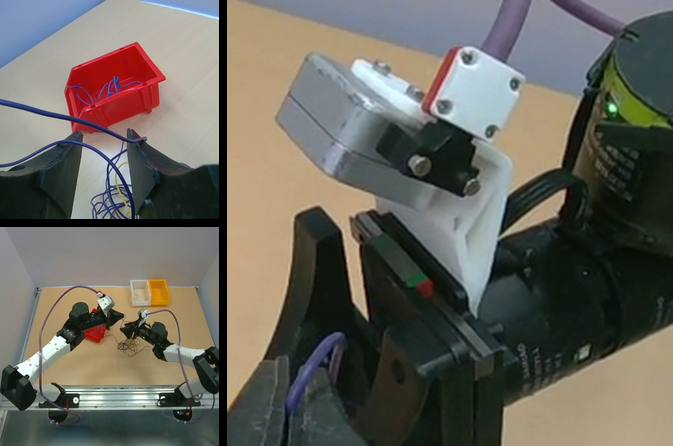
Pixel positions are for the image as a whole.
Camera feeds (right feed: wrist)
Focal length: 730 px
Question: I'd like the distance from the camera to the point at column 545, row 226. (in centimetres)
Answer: 27.5 cm

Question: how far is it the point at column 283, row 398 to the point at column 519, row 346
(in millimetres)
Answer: 140 mm

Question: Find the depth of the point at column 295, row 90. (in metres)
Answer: 0.216 m

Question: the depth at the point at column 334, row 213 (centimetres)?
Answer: 59.1 cm

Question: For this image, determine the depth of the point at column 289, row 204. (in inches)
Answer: 23.2 in

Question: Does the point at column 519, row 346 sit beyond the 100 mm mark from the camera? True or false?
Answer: True

